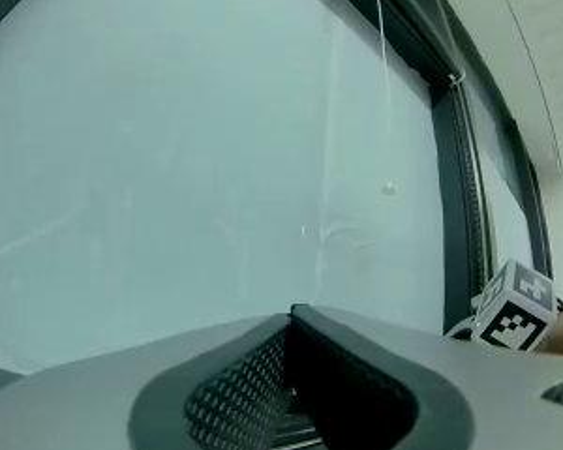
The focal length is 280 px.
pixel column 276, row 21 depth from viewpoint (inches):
13.8
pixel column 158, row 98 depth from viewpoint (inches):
9.4
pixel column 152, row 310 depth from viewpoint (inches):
8.8
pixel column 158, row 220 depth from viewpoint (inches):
9.2
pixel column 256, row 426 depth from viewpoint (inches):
3.6
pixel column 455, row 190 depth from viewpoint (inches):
23.1
